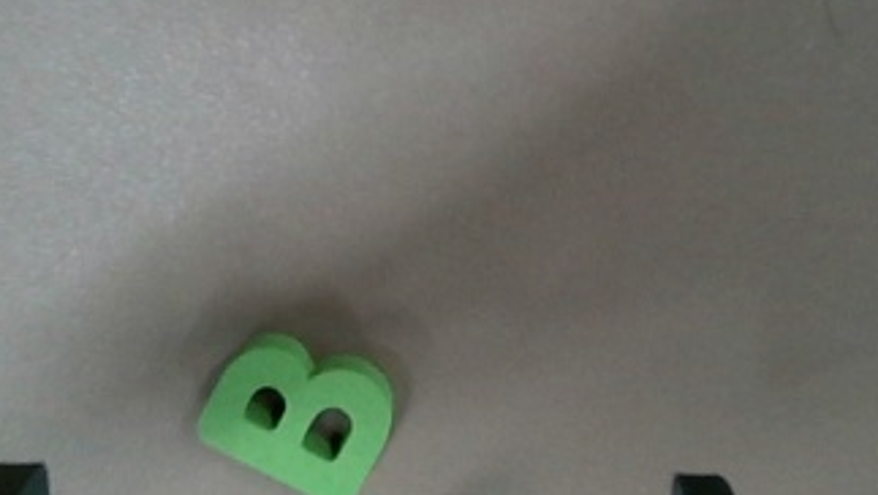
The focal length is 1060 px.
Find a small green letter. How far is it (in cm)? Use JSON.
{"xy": [300, 420], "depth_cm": 18.6}
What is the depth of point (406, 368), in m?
0.193
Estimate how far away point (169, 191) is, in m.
0.188
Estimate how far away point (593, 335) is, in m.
0.191
